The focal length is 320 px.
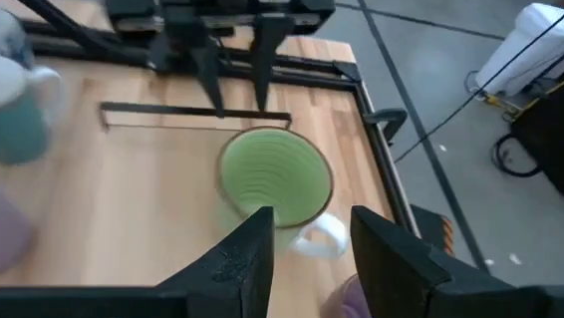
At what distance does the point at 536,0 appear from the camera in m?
4.13

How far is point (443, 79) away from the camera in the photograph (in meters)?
2.47

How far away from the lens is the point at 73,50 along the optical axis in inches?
22.56

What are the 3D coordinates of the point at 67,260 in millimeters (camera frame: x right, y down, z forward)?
(-262, 124, 395)

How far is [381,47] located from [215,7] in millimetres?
2492

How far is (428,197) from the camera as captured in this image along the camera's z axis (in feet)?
5.70

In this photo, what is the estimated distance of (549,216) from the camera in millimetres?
1885

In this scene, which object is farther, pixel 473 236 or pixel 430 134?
pixel 430 134

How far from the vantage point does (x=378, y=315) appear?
8.4cm

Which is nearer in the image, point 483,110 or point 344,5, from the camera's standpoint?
point 483,110

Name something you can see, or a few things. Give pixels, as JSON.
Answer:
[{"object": "green mug", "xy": [272, 175]}]

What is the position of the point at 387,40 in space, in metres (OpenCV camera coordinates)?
(0.836, -0.942, 2.587)

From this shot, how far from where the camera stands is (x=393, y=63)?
7.912 ft

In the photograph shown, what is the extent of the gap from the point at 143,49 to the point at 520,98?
2899mm

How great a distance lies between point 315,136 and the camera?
62.2cm

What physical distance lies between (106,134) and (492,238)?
1.87 metres

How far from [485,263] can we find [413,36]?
6.365 feet

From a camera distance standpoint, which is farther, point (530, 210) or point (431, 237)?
point (530, 210)
